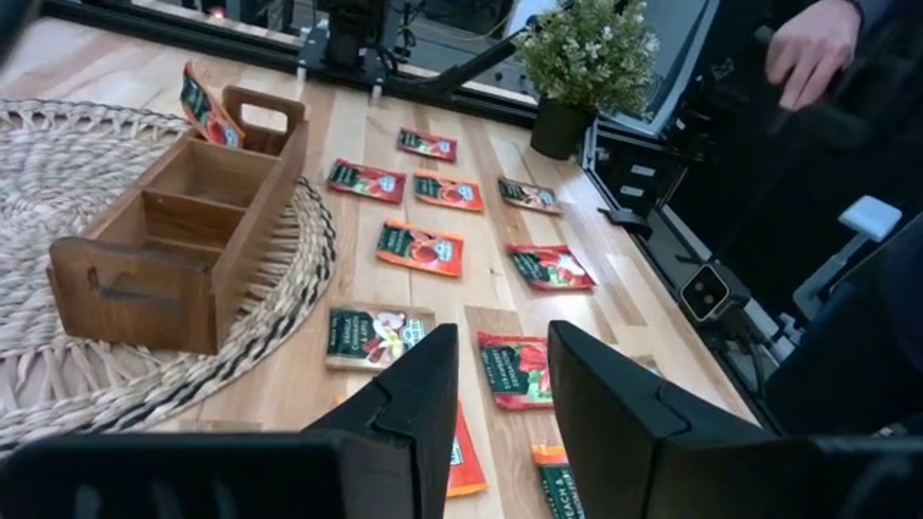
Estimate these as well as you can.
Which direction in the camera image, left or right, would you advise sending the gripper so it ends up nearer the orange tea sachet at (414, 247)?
Left

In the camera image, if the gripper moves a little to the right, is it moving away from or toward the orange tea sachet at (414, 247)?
Away from

